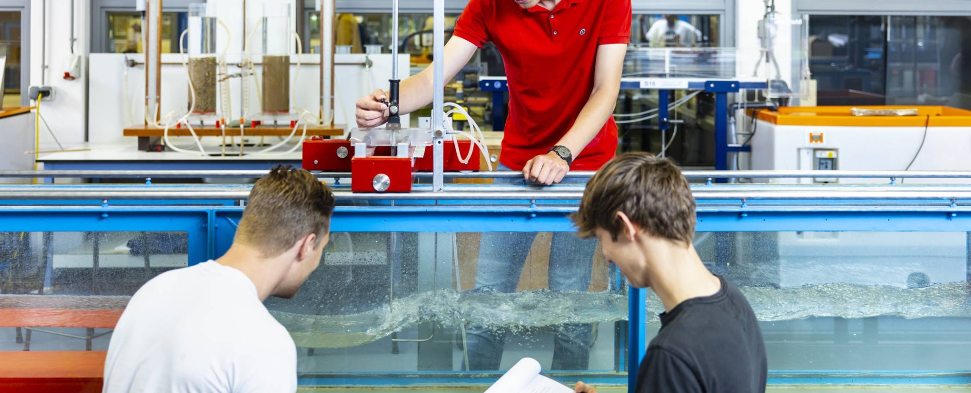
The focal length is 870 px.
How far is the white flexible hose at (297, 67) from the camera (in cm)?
370.1
